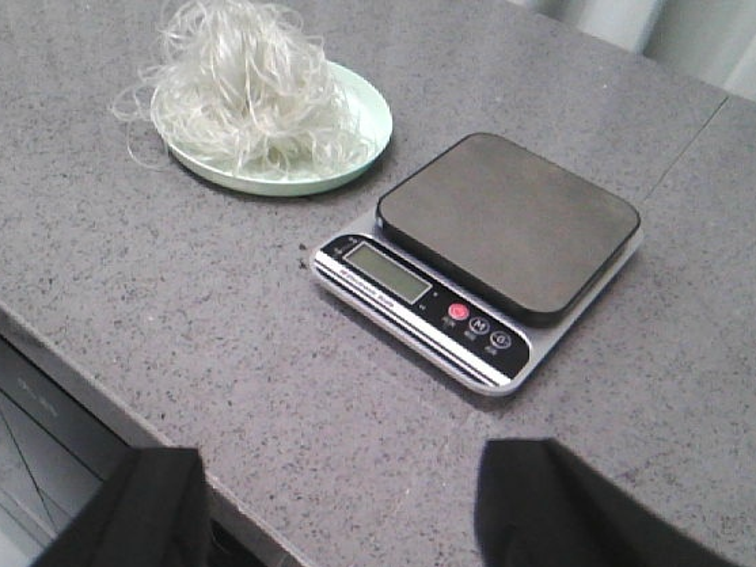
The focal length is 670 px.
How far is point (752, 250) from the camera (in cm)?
49.8
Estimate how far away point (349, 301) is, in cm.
39.5
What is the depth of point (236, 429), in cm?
34.8
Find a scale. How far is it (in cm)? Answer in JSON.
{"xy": [483, 257], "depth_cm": 40.6}
